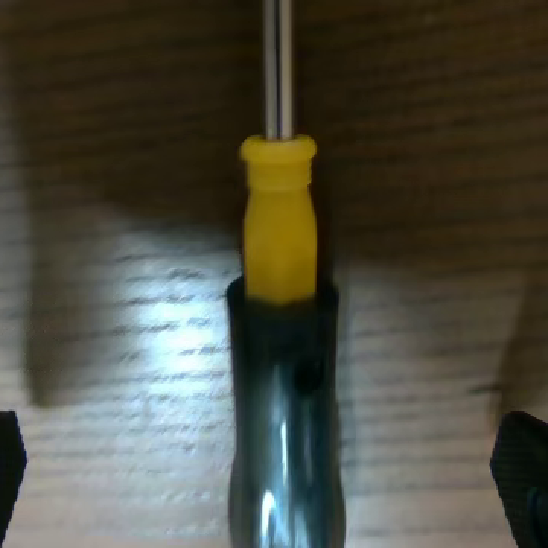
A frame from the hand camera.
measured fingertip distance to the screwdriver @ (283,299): 3.5cm.
